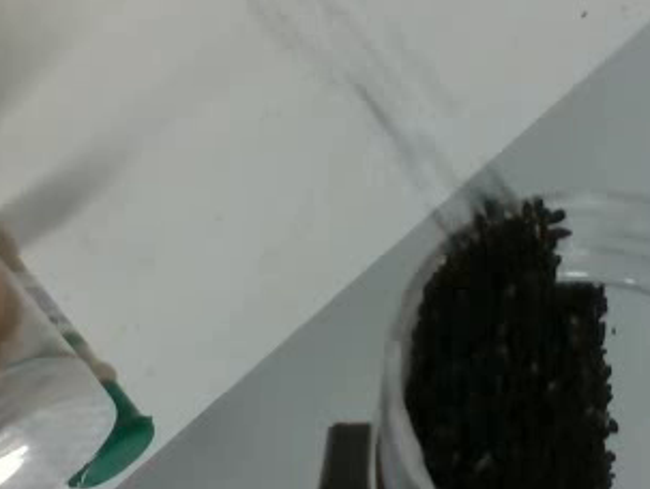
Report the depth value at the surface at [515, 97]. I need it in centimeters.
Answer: 79.0 centimeters from the camera.
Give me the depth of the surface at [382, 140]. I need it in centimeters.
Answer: 69.8 centimeters.
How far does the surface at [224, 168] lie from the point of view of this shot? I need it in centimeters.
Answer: Roughly 59.9 centimeters from the viewpoint.
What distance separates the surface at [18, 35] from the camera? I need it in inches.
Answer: The surface at [18, 35] sits about 16.9 inches away.
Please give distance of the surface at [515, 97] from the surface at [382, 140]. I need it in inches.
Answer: About 5.1 inches apart.
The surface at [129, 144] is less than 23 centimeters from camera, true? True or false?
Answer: false
